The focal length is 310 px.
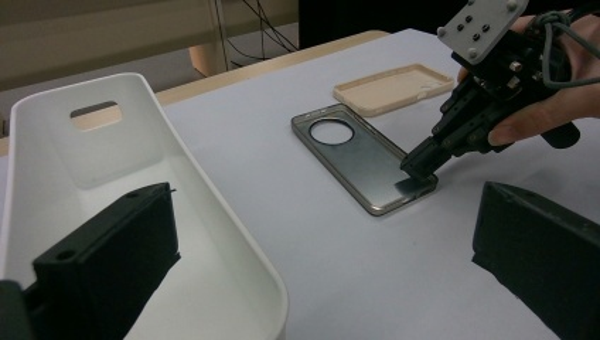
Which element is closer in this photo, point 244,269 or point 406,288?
point 244,269

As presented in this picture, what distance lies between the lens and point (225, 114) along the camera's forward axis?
410 mm

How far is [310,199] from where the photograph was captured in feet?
0.943

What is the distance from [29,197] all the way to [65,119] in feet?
0.344

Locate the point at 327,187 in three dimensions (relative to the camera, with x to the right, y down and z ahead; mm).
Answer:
(27, 17, 298)

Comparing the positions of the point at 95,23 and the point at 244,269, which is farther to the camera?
the point at 95,23

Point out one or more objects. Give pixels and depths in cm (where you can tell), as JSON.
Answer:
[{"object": "peach phone case", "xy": [392, 88], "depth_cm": 44.9}, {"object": "long white bin", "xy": [91, 163], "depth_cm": 29.8}, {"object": "grey see-through phone case", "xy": [354, 152]}]

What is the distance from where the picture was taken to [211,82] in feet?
1.745

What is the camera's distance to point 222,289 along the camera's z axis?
8.70 inches

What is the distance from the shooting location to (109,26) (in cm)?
137.4

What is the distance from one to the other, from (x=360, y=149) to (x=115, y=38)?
1.532 m

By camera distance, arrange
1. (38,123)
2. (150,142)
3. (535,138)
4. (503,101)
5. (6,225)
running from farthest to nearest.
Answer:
(535,138)
(150,142)
(38,123)
(503,101)
(6,225)

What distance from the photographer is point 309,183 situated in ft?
0.995

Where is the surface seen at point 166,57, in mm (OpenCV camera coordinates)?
(-1031, -872, 2360)

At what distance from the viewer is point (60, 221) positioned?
22.7 cm

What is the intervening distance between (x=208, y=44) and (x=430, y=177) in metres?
1.754

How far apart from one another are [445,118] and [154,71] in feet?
7.643

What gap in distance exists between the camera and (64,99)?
0.857 feet
